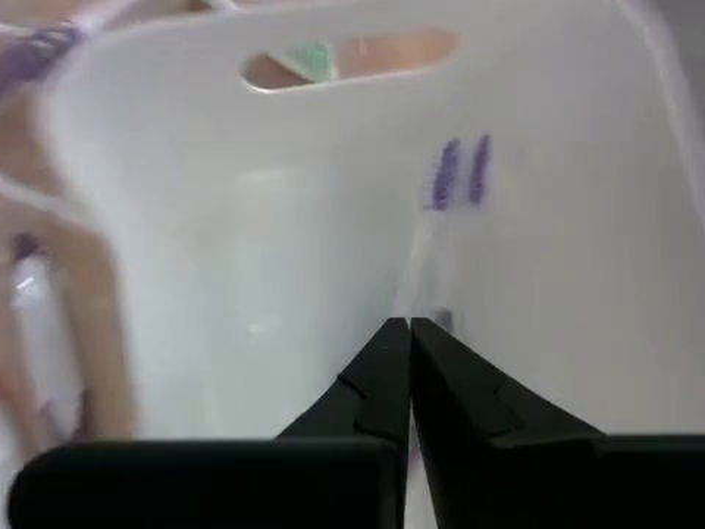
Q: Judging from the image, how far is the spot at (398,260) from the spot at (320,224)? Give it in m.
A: Approximately 0.03 m.
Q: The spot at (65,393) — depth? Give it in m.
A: I'd estimate 0.16 m.
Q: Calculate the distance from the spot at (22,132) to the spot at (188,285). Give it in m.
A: I'd say 0.08 m.
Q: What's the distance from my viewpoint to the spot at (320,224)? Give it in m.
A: Roughly 0.17 m from the viewpoint.
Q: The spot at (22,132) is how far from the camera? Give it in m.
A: About 0.17 m from the camera.
